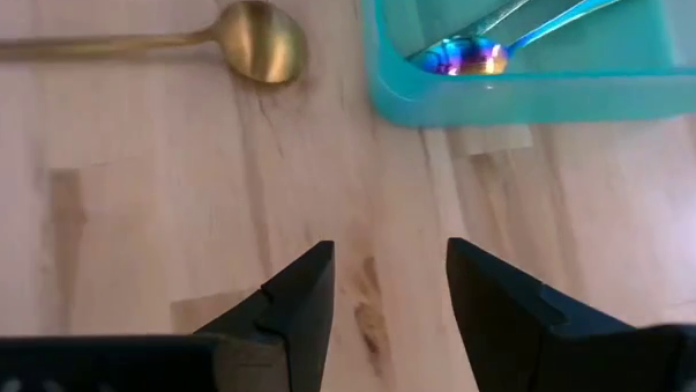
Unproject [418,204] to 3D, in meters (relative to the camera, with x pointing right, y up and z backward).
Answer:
(0.033, -0.004, -0.172)

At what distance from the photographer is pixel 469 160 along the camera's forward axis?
0.581 ft

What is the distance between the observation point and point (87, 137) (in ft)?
0.54

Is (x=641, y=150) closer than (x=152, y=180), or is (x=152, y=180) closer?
(x=152, y=180)

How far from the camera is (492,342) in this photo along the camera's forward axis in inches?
3.00

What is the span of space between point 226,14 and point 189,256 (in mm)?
113

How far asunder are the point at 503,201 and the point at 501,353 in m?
0.12

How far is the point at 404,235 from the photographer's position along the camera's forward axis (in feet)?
0.56

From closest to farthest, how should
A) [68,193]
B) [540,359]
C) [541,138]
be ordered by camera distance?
[540,359], [68,193], [541,138]

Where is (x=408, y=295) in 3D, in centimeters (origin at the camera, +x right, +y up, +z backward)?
(2.7, -4.4, -16.6)

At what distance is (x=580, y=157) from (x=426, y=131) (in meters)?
0.08

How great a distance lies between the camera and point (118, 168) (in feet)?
0.53

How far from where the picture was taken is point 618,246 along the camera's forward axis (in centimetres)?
17.7

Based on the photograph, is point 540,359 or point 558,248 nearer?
point 540,359

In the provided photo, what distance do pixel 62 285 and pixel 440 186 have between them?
0.17 metres

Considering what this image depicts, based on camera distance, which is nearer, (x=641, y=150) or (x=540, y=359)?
(x=540, y=359)

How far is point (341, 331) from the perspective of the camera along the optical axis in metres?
0.16

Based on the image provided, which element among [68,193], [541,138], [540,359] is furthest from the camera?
[541,138]

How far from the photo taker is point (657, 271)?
0.18m

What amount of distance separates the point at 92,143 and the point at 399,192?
13.7 centimetres

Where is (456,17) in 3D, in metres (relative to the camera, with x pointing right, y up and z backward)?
(0.055, 0.091, -0.187)

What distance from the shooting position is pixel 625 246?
0.582 feet

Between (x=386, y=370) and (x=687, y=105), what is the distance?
20.7cm
